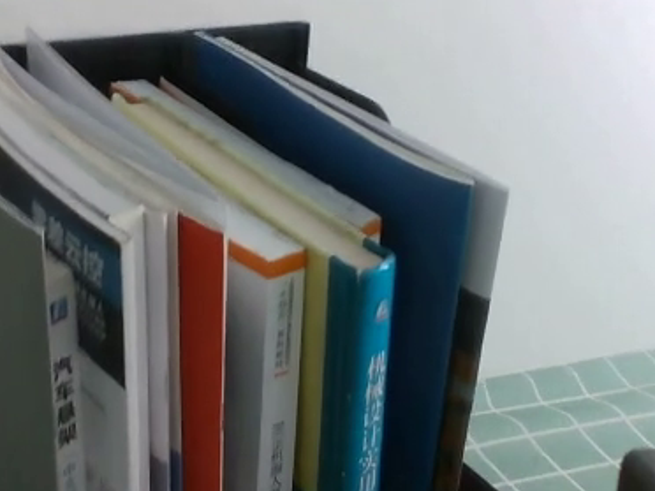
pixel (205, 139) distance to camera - 46.8cm
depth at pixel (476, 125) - 73.7cm
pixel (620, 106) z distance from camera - 80.6cm
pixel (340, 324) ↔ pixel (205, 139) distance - 12.9cm
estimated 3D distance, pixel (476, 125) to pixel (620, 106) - 13.6cm
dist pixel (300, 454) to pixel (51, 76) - 19.4cm
